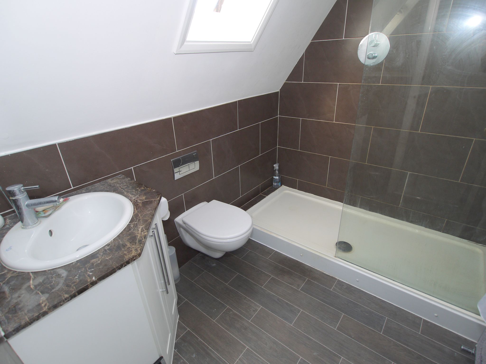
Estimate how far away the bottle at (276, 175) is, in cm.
259.8
